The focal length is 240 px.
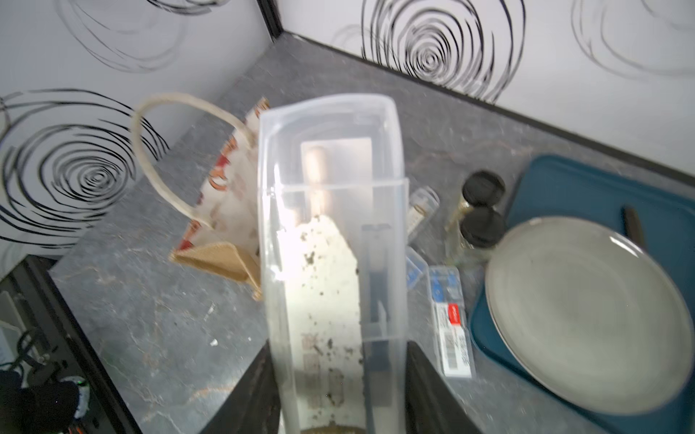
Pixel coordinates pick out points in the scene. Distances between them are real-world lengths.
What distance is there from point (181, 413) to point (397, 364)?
415 millimetres

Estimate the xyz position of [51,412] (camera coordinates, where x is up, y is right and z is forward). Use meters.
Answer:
(-0.246, -0.386, 0.325)

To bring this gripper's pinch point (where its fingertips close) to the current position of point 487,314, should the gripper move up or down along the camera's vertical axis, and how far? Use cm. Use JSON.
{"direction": "down", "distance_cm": 6.9}

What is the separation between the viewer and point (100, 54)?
1.436ft

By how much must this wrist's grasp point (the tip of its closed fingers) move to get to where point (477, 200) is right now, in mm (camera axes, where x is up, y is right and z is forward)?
(68, 156, 182)

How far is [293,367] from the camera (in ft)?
0.226

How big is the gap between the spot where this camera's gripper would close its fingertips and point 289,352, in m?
0.034

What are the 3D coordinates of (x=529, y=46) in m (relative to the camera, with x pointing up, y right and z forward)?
(0.246, 0.295, 0.378)

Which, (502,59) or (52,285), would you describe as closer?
(502,59)

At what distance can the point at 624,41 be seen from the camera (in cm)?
31.4

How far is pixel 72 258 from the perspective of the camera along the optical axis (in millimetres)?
466

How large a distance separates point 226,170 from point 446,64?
0.448m

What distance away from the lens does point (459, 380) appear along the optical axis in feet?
0.989

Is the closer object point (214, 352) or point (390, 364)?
point (390, 364)

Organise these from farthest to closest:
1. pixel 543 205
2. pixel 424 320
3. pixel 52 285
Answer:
pixel 52 285 > pixel 543 205 > pixel 424 320

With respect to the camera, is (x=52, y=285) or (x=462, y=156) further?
(x=52, y=285)

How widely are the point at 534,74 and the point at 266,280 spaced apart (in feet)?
1.736

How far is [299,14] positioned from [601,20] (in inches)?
22.84

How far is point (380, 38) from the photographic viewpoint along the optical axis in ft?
1.714

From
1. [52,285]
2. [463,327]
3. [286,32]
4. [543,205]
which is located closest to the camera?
[463,327]

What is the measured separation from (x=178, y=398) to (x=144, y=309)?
146 mm

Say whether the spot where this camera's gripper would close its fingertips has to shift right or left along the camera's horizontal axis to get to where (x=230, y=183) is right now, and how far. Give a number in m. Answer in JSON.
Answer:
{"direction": "left", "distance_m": 0.148}

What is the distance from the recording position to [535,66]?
1.281 feet

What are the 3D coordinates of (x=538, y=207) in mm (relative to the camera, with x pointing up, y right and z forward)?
(11, 293, 359)

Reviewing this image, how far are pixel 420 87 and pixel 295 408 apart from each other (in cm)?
53.7

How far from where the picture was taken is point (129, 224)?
1.560 ft

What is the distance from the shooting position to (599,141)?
404 millimetres
